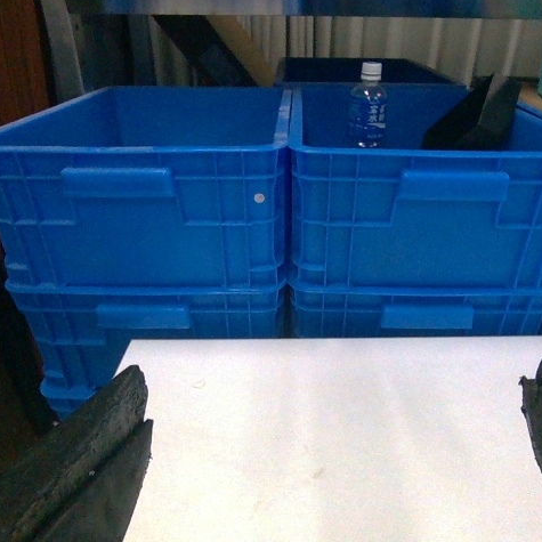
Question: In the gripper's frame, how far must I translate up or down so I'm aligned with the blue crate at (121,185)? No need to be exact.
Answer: down: 7 cm

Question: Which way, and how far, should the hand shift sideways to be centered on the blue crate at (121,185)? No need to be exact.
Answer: left: 17 cm

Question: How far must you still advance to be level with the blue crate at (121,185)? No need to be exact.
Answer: around 34 cm

